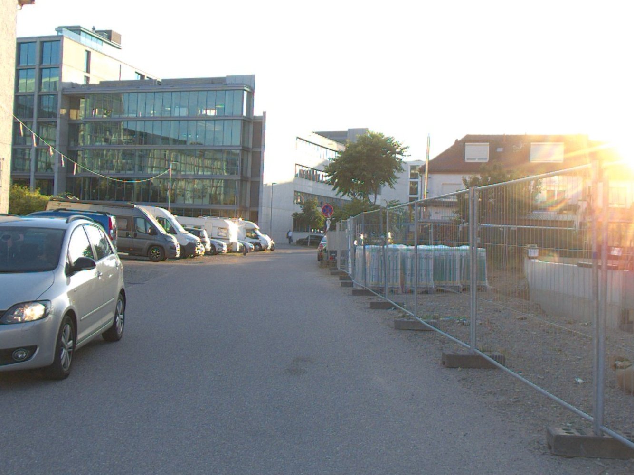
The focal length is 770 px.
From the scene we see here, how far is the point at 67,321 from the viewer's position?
758 centimetres

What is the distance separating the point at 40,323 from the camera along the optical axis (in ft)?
24.0

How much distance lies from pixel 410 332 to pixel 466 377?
3.79 meters

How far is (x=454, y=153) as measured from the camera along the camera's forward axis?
57293 mm

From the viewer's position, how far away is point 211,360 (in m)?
8.78

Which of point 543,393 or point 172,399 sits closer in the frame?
point 172,399

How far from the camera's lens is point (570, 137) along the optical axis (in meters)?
56.3

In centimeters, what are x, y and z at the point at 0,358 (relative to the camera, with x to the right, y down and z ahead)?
(-297, 108, 713)

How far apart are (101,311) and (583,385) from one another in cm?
535

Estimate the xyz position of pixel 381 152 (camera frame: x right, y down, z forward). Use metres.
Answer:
(3.14, -4.01, 37.63)

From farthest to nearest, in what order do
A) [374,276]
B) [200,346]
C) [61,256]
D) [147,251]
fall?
[147,251], [374,276], [200,346], [61,256]

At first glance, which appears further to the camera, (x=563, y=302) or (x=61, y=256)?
(x=563, y=302)

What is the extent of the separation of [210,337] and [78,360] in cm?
286

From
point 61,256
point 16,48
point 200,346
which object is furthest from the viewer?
point 16,48

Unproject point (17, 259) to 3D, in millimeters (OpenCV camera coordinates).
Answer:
(-3720, 262, 9443)

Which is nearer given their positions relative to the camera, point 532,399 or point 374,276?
point 532,399

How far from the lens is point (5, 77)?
1138 inches

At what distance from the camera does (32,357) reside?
727 cm

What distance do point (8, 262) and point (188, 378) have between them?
3.15 meters

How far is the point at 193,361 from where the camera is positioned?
8.82 metres

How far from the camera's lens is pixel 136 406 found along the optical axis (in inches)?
263

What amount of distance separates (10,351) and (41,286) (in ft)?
2.20

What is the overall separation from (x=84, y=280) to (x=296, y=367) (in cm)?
249
